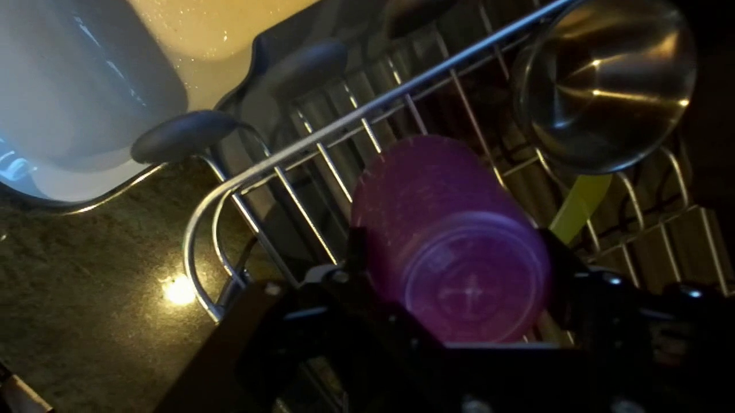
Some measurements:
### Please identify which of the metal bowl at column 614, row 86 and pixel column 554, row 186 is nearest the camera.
metal bowl at column 614, row 86

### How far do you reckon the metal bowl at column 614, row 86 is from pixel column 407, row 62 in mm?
122

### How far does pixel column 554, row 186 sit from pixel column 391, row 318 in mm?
235

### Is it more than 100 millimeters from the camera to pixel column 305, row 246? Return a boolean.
true

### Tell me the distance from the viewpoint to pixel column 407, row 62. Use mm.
273

